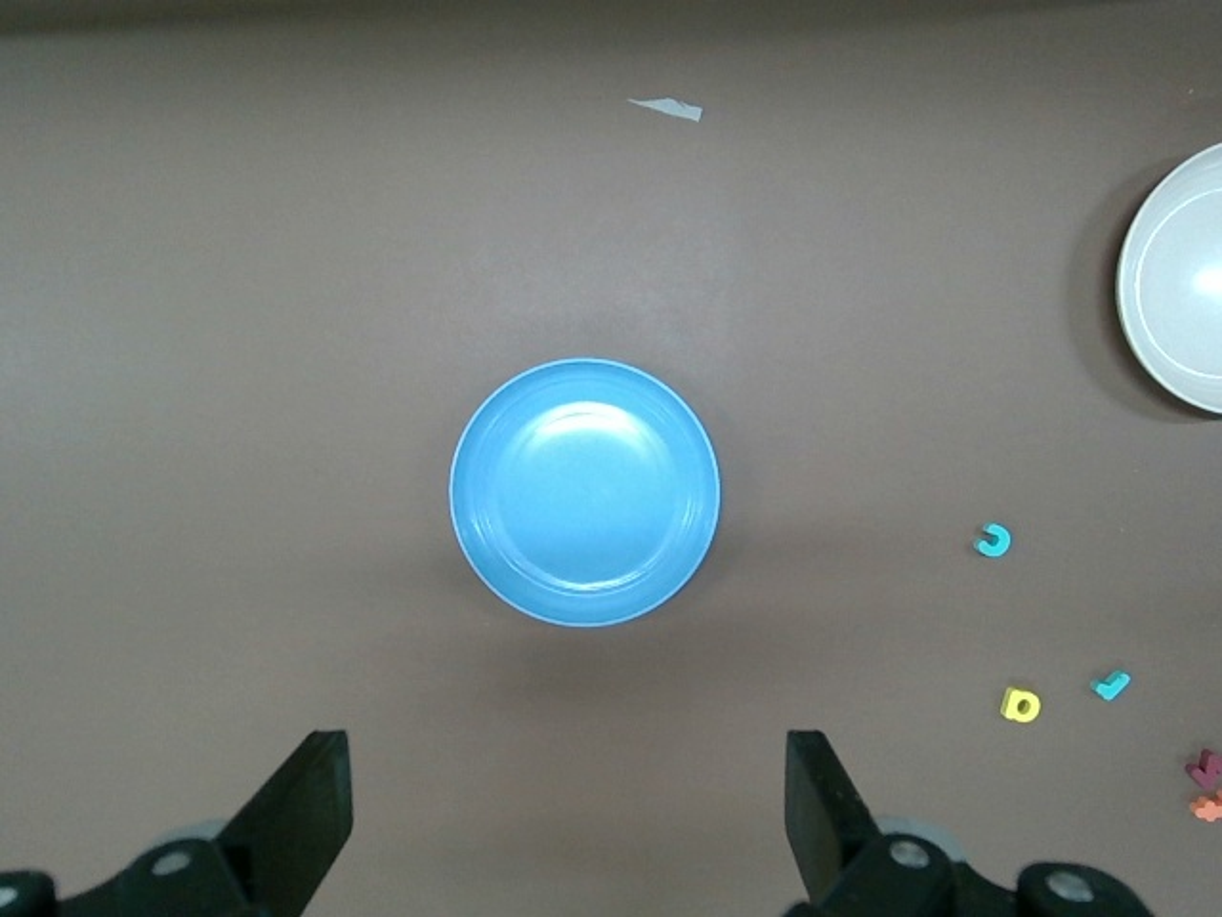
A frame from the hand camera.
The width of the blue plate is 8 inches.
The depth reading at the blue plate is 22 inches.
